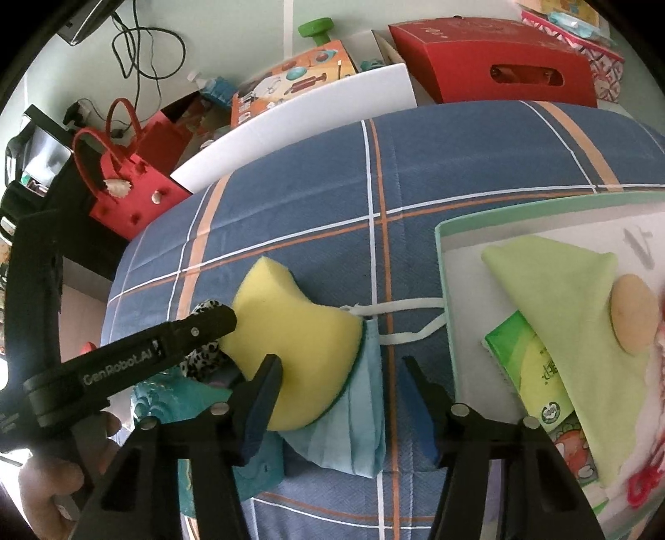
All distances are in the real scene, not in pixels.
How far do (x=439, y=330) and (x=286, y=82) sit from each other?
42.6 cm

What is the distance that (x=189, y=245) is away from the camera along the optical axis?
0.277m

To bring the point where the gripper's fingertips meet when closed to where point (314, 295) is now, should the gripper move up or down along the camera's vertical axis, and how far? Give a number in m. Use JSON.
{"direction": "up", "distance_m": 0.035}

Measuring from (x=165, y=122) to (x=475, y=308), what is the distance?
565 millimetres

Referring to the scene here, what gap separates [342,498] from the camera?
4.90 inches

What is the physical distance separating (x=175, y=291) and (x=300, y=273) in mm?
176

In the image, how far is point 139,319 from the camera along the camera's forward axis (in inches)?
10.98

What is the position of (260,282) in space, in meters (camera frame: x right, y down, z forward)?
(-0.044, -0.007, 0.146)

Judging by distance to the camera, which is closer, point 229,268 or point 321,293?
point 321,293

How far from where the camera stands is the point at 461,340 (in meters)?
0.129

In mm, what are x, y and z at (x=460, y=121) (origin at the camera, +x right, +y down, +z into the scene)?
(122, -168, 186)

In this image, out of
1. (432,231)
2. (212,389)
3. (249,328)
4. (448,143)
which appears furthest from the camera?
(448,143)

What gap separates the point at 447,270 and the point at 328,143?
0.192 m

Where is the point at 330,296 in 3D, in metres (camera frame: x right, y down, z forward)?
(-0.004, 0.002, 0.176)

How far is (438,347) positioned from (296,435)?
0.317 ft

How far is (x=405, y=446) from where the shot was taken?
12.3cm

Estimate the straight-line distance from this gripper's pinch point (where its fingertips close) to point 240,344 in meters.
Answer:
0.059

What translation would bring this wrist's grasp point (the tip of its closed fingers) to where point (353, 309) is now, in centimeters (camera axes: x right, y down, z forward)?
(1.0, -2.6, 3.3)

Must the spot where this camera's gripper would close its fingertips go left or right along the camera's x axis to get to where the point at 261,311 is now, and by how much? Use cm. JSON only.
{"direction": "left", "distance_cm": 4.2}

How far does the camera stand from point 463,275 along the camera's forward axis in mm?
139

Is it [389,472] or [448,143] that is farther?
[448,143]

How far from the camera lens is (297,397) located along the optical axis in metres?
0.109

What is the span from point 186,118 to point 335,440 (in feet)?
1.974

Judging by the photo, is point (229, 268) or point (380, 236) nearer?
point (380, 236)

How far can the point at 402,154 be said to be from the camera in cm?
19.6

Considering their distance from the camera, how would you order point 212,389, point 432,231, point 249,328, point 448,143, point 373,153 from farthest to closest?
point 373,153
point 448,143
point 432,231
point 249,328
point 212,389

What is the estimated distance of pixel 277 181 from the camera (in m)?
0.249
